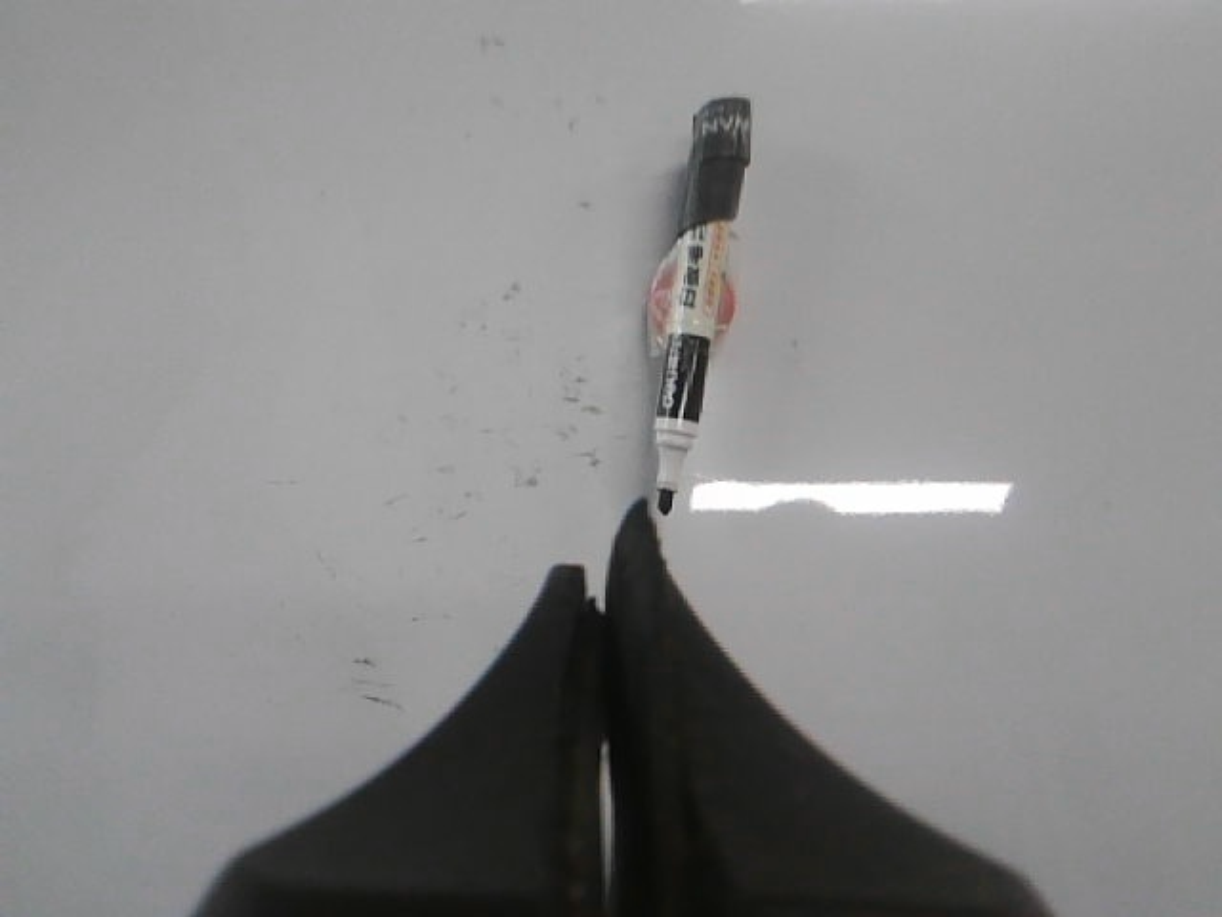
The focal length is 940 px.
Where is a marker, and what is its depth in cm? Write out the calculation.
Position in the image: (718, 157)
Opposite edges: (666, 513), (727, 97)
Span in the image = √((727 - 666)² + (513 - 97)²) = 420 px
True span ≈ 13.9 cm
Distance = focal length · true span / span in the image = 940 · 13.9 / 420 = 31.1 cm
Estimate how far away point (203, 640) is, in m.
0.320
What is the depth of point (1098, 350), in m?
0.327
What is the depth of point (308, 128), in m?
0.344
